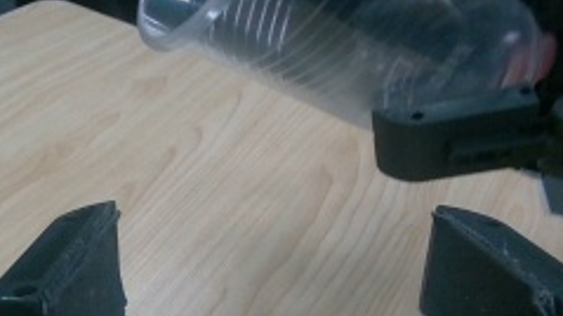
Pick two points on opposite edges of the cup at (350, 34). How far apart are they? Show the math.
True size ≈ 10.6 cm
Edge pixels: (142, 34), (538, 34)
Size in pixels = 538 − 142 = 396 px
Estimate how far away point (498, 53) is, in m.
0.132
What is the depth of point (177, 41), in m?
0.112
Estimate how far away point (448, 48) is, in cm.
12.5
